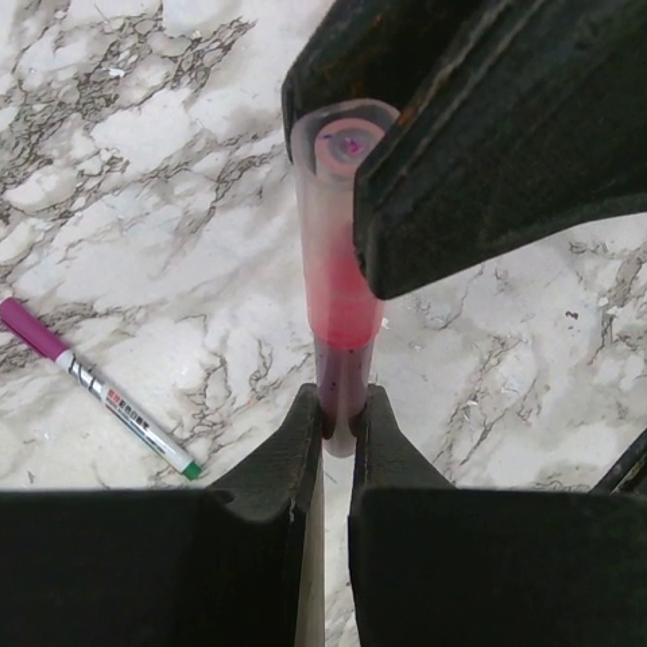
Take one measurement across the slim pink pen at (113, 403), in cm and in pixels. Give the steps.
Actual size ≈ 14.2 cm
Edges: (2, 305), (196, 476)
Apparent size = √((196 - 2)² + (476 - 305)²) = 259 px
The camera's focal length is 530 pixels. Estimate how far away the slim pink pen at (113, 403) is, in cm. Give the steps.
Distance = focal length · actual size / apparent size = 530 · 14.2 / 259 = 29.1 cm
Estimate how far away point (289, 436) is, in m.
0.104
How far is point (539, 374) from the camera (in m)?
0.352
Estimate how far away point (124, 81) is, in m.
0.321
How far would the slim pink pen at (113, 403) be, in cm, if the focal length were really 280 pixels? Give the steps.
Distance = focal length · actual size / apparent size = 280 · 14.2 / 259 = 15.4 cm
